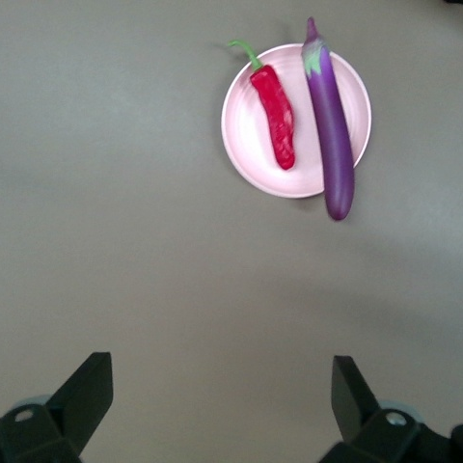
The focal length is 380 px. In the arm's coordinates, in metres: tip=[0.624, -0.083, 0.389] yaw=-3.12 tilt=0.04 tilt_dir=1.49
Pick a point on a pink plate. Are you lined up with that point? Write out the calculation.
Pink plate: pixel (247, 146)
Spot straight below the gripper: (240, 243)
Offset right in the picture: about 0.013 m
Offset up in the picture: about 0.139 m
Picture right, in the arm's axes = (cos(yaw), sin(yaw)) = (cos(-3.12), sin(-3.12)) = (-1.000, -0.022)
Picture up, in the arm's axes = (-sin(yaw), cos(yaw)) = (0.022, -1.000)
Move = offset right * picture right + offset up * picture up = 0.013 * (-1.000, -0.022) + 0.139 * (0.022, -1.000) = (-0.010, -0.139) m
New position = tip + move = (0.624, -0.083) + (-0.010, -0.139) = (0.614, -0.222) m
Length of the move = sqrt((-0.010)^2 + (-0.139)^2) = 0.139 m
Lined up (within 0.02 m)? 0.139 >= 0.02, so no
